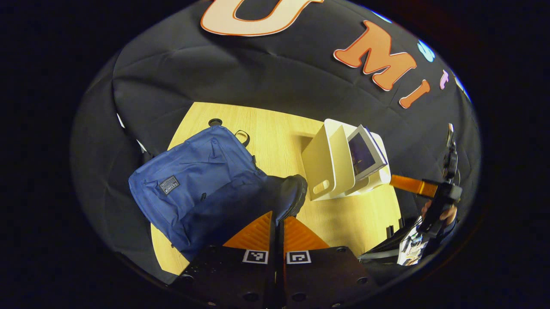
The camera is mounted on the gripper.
Between the surface at (x=322, y=110) and the surface at (x=159, y=199), which is nearer the lens? The surface at (x=159, y=199).
Checking: how far is the surface at (x=279, y=252) from the surface at (x=159, y=199)? 298 mm.
Is the surface at (x=231, y=247) set back farther from the camera than the surface at (x=326, y=70)? No.
How far is the surface at (x=323, y=214) from me, looking through this camera? 429 mm.
Guess how far the surface at (x=279, y=252) is from the lens. 72 mm.
Estimate how far from the lens the surface at (x=296, y=115) is. 670 mm.
